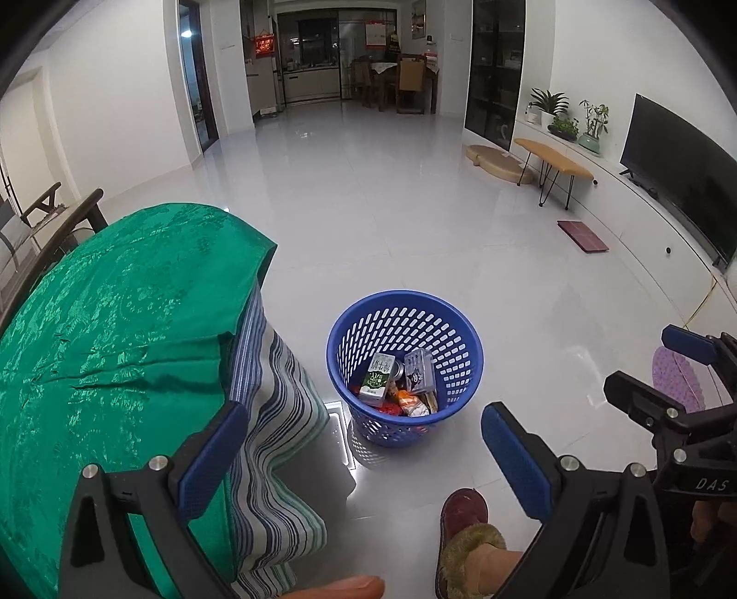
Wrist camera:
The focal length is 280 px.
### How far does the camera sit from point (211, 163)?
1.901m from the camera.

### In terms of depth, which comes first from the camera: point (170, 157) or point (399, 516)?
Point (399, 516), I think.

### Is point (438, 546) more distant from the camera than 0.9m?
Nope

### How much distance separates the camera from point (147, 255)?
Around 0.276m.

### Which object, point (254, 92) or point (201, 382), has more distance to the camera?
It's point (254, 92).

